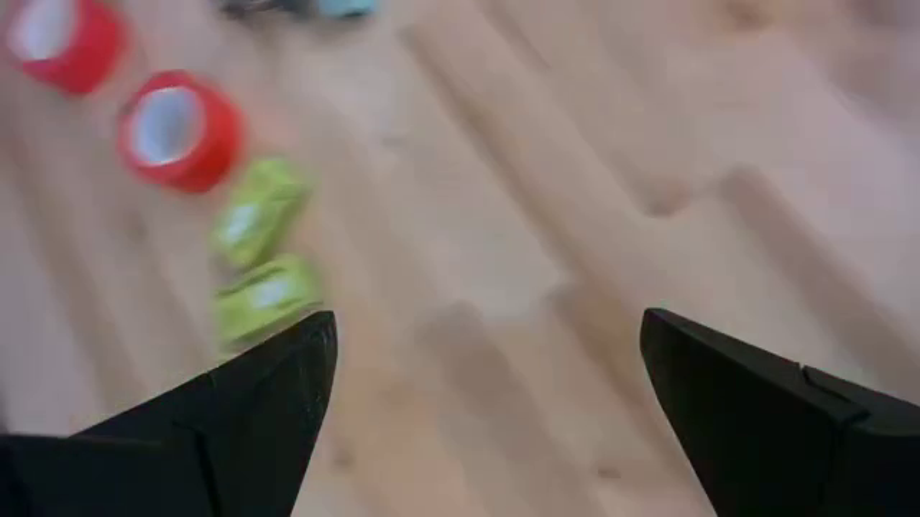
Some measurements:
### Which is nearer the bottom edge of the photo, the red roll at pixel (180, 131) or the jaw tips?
the jaw tips

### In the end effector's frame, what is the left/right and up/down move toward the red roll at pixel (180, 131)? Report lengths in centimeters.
15.6 cm left and 3.3 cm up

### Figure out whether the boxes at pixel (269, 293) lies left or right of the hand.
left

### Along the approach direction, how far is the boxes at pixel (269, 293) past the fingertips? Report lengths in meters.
about 0.112 m

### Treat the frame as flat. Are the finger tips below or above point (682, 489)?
above

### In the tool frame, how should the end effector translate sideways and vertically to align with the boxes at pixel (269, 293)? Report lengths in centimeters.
10.3 cm left and 4.1 cm down

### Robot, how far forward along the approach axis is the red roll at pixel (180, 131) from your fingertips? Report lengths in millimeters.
about 154 mm

